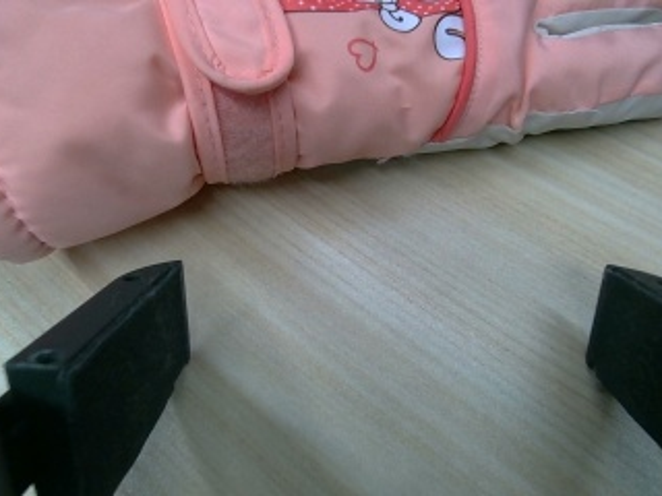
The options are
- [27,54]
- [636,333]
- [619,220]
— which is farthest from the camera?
[619,220]

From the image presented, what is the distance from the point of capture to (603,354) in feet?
0.258

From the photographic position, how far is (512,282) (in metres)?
0.110

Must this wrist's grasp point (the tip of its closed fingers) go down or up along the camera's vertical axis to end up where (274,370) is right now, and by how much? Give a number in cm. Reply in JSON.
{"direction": "down", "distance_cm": 2.2}

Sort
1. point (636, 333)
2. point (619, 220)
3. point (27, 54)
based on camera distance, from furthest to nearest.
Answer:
point (619, 220) → point (27, 54) → point (636, 333)

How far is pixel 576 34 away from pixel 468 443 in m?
0.104

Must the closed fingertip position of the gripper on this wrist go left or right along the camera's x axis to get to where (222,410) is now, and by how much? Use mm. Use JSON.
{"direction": "left", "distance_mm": 36}

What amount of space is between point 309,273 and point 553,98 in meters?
0.078

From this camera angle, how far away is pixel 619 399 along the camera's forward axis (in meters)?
0.074

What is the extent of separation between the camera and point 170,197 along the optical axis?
0.112m

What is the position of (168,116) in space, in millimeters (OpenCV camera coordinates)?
(-36, -29, 100)

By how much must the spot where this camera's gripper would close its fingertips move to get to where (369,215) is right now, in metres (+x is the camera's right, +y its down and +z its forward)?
(-0.002, -0.015, 0.008)

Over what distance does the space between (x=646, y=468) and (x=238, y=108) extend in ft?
0.378

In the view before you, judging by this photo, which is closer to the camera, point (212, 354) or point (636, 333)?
point (636, 333)

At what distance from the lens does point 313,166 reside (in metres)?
0.119

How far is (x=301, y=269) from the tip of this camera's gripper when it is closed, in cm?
1.9

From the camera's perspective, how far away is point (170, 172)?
10.6 cm

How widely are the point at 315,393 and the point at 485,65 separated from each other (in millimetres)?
87

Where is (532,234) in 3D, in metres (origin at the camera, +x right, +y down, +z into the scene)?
(0.053, -0.004, 0.115)

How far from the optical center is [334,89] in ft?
0.337

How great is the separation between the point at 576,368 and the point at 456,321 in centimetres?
2.8

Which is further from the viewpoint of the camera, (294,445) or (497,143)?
(497,143)

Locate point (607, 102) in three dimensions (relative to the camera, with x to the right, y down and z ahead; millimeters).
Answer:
(74, -39, 118)

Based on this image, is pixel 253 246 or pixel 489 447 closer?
pixel 489 447

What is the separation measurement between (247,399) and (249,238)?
0.132ft

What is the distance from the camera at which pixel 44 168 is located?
0.095 m

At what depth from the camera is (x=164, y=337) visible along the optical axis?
3.07 inches
